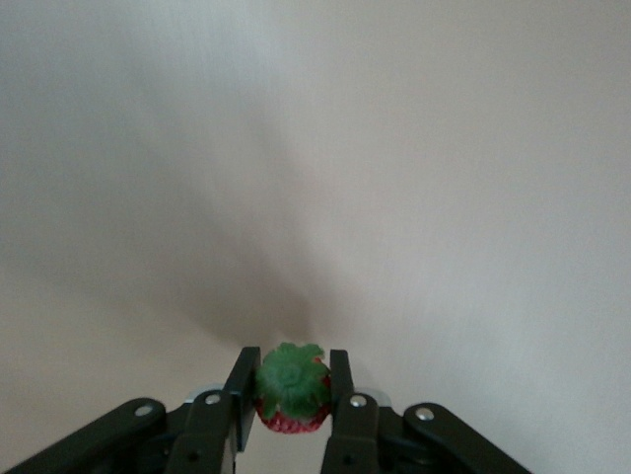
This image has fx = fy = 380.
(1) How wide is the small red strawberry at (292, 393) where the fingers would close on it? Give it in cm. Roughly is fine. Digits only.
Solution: 3
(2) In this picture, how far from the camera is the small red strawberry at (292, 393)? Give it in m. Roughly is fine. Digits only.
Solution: 0.13
